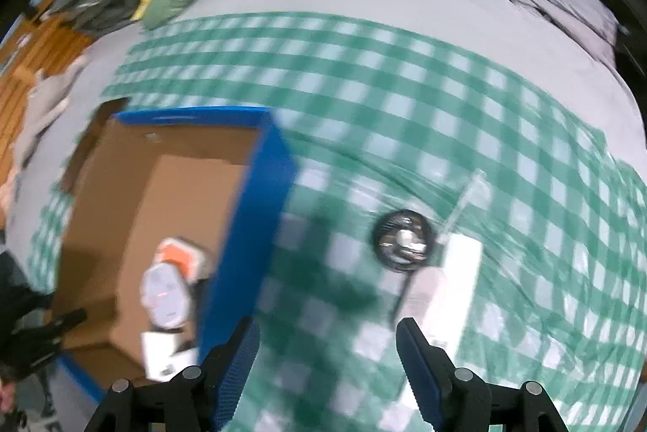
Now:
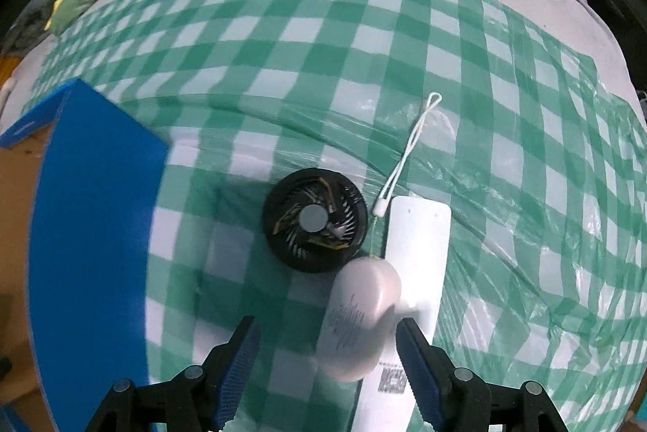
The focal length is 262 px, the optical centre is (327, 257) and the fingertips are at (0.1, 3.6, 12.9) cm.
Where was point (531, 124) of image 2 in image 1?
[542, 192]
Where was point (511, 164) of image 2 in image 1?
[523, 219]
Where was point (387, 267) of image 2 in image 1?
[443, 273]
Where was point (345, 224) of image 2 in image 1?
[422, 245]
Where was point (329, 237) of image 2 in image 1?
[411, 250]
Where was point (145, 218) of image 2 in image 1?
[279, 219]
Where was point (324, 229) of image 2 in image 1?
[410, 246]
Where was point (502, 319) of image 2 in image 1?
[508, 320]
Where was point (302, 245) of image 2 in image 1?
[396, 253]
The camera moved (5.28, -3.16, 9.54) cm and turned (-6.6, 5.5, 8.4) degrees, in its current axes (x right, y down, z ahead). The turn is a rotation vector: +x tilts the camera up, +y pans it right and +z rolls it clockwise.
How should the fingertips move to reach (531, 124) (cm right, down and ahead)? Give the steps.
Same point in image 1: (542, 192)
Lens distortion: too large to triangulate
Estimated depth ≈ 14.9 cm
Right of the camera ≈ 17.4 cm
Down from the camera ≈ -11.3 cm
From the fingertips = (right, down, depth) - fingertips = (17.4, -11.3, 14.9) - (0.1, 3.6, 12.9) = (17.3, -14.9, 2.0) cm
Between the fingers? no
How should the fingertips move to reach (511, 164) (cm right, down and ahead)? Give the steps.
Same point in image 1: (523, 219)
Lens distortion: too large to triangulate
Estimated depth ≈ 15.1 cm
Right of the camera ≈ 13.8 cm
Down from the camera ≈ -6.9 cm
From the fingertips = (right, down, depth) - fingertips = (13.8, -6.9, 15.1) - (0.1, 3.6, 12.9) = (13.7, -10.5, 2.2) cm
Between the fingers? no
